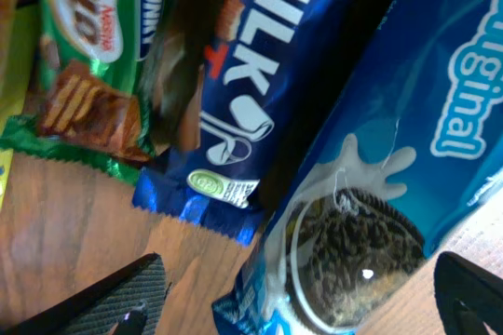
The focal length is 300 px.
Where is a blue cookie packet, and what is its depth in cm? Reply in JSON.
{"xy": [470, 66], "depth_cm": 5.3}
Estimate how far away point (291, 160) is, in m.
0.103
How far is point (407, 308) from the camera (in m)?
0.152
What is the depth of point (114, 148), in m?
0.080
